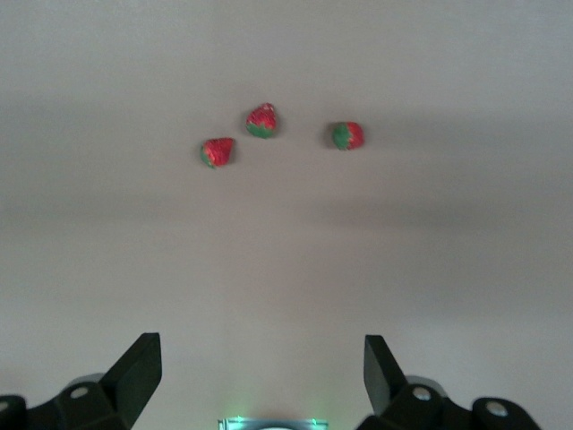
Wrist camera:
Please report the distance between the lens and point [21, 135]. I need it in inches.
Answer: 15.2in
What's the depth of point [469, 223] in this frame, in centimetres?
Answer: 44.4cm
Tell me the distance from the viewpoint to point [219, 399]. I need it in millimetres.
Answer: 589mm
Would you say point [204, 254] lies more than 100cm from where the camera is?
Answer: nope
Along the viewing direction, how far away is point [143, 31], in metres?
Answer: 0.343m
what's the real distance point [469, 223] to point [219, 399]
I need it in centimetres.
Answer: 48.6cm
